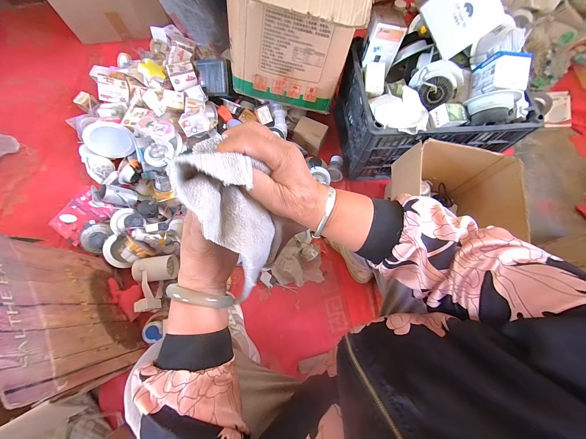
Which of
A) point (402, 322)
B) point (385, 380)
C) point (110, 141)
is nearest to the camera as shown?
point (385, 380)

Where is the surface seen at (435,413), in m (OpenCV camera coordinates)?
(0.106, 0.145, 0.186)

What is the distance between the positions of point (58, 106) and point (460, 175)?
1.503 metres

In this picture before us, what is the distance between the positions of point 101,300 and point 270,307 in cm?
44.3

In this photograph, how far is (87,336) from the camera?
1.667 feet

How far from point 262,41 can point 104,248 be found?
29.04 inches

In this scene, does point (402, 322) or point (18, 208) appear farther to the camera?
point (18, 208)

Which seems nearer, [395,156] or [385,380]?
[385,380]

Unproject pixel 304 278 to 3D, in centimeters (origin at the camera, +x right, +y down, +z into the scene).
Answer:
(3.6, 18.5, 78.8)

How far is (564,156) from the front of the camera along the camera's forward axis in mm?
993

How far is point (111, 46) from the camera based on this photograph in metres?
1.114

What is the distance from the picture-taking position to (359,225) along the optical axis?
273 mm

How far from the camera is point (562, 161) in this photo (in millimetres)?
988

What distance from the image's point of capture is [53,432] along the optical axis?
0.664 meters

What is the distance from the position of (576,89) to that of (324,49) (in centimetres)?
135.5

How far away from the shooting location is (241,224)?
223mm

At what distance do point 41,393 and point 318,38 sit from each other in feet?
2.970

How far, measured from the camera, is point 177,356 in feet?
0.837

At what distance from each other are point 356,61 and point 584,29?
4.571 feet

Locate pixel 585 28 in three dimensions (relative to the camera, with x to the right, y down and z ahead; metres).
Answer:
(1.424, -0.931, 1.215)

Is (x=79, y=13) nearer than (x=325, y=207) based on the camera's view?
No

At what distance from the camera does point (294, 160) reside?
0.235 meters

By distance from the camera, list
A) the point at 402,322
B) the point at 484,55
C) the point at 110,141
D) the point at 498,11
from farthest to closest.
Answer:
the point at 110,141
the point at 484,55
the point at 498,11
the point at 402,322
